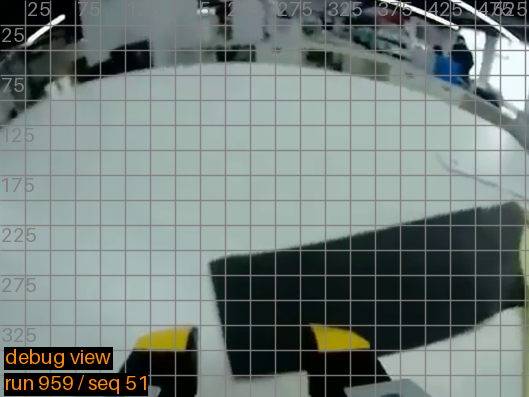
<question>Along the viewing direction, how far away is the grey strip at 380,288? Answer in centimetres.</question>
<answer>15.9 centimeters</answer>
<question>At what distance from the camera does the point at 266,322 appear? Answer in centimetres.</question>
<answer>14.1 centimeters</answer>
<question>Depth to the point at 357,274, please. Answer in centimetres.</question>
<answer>16.9 centimeters</answer>
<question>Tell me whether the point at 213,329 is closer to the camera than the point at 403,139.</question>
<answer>Yes</answer>
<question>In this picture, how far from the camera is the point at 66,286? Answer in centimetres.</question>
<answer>14.6 centimeters</answer>
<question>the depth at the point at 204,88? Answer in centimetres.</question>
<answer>53.0 centimeters</answer>
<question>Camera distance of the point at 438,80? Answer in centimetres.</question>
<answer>164.9 centimeters</answer>
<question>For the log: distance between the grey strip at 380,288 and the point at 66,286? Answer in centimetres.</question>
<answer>25.2 centimeters</answer>
